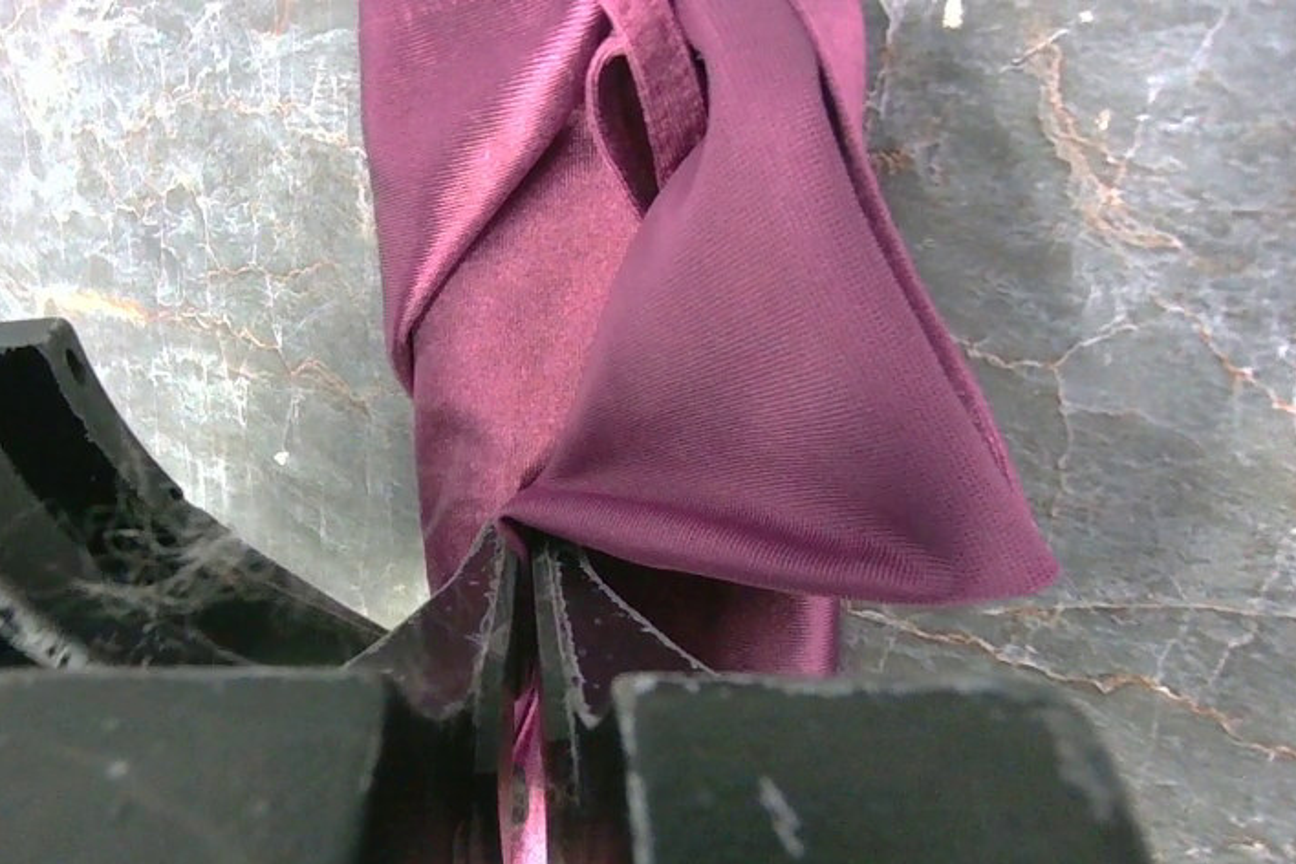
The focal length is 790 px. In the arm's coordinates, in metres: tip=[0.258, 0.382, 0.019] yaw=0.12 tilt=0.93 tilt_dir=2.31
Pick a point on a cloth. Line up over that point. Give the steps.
Cloth: at (698, 401)
Where the gripper would land: (563, 517)
Error right in the image ≈ 0.038 m
Error up in the image ≈ 0.028 m
Image right, in the arm's axes = (cos(yaw), sin(yaw)) = (cos(0.12), sin(0.12)) = (0.993, 0.120)
Image up, in the arm's axes = (-sin(yaw), cos(yaw)) = (-0.120, 0.993)
Move = error right * image right + error up * image up = 0.038 * (0.993, 0.120) + 0.028 * (-0.120, 0.993) = (0.034, 0.032) m
Target = tip + move = (0.258, 0.382) + (0.034, 0.032) = (0.292, 0.414) m
Length of the move = sqrt(0.034^2 + 0.032^2) = 0.047 m
Lined up before the move (within 0.02 m)? 0.047 >= 0.02, so no
